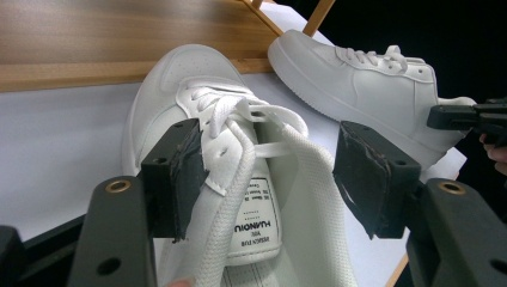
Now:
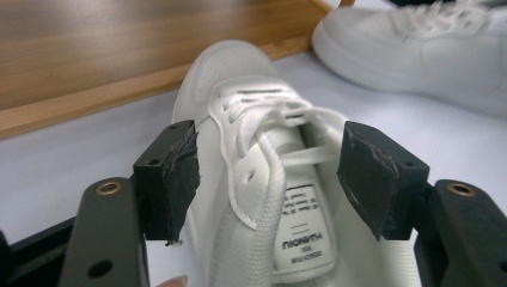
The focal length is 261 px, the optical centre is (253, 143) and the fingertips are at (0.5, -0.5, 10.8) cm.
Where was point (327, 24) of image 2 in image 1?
[282, 39]
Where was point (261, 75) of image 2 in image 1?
[227, 78]
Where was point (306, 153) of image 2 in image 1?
[263, 147]
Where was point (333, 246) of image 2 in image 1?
[278, 235]
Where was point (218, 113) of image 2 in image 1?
[186, 102]
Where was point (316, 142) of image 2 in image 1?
[270, 139]
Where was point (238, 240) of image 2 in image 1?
[205, 206]
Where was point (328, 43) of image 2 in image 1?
[282, 55]
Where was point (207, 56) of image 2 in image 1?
[176, 54]
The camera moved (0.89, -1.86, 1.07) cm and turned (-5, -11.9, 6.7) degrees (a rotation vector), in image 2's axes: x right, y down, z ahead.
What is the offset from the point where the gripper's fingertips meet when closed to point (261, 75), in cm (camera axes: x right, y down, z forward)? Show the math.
Same point in image 1: (227, 78)
Lens distortion: small
With the camera's turn undone = (227, 78) rotated by (5, 11.9, -6.7) degrees = (272, 54)
Shift in y = 54 - 75 = -21 px
Pixels from centre = 54 - 143 = -89 px
Depth = (focal length * move down - pixels from centre * move ahead) / shift = (261 * (-1.86) - (-89) * 1.07) / (-21) = (-485.46 - (-95.23)) / (-21) = -390.23 / (-21) = 18.6 cm
Right of the camera = (x - centre x) * depth / focal length = (261 - 253) * 18.6 / 261 = 0.6 cm
Down from the camera = (y - centre y) * depth / focal length = (75 - 143) * 18.6 / 261 = -4.8 cm
Offset = (right, down, depth) - fingertips = (0.6, -4.8, 18.6) - (0.5, -0.5, 10.8) = (0.1, -4.3, 7.8) cm
If I closed now, would that point be between the fingertips? no
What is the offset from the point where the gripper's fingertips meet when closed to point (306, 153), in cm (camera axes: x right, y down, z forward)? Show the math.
Same point in image 1: (263, 147)
Lens distortion: small
With the camera's turn undone = (263, 147) rotated by (5, 11.9, -6.7) degrees = (318, 119)
Shift in y = 119 - 153 = -34 px
Pixels from centre = 119 - 143 = -24 px
Depth = (focal length * move down - pixels from centre * move ahead) / shift = (261 * (-1.86) - (-24) * 1.07) / (-34) = (-485.46 - (-25.68)) / (-34) = -459.78 / (-34) = 13.5 cm
Right of the camera = (x - centre x) * depth / focal length = (306 - 253) * 13.5 / 261 = 2.7 cm
Down from the camera = (y - centre y) * depth / focal length = (153 - 143) * 13.5 / 261 = 0.5 cm
Offset = (right, down, depth) - fingertips = (2.7, 0.5, 13.5) - (0.5, -0.5, 10.8) = (2.2, 1.0, 2.7) cm
If I closed now, would that point be between the fingertips? no
